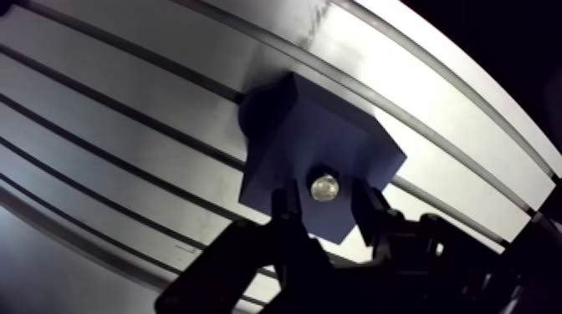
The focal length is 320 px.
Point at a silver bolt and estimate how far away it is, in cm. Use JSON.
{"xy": [324, 188], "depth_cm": 17.6}
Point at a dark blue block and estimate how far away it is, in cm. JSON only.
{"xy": [309, 131], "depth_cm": 16.9}
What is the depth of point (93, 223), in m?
0.295
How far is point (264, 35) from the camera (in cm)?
21.9
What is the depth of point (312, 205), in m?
0.189
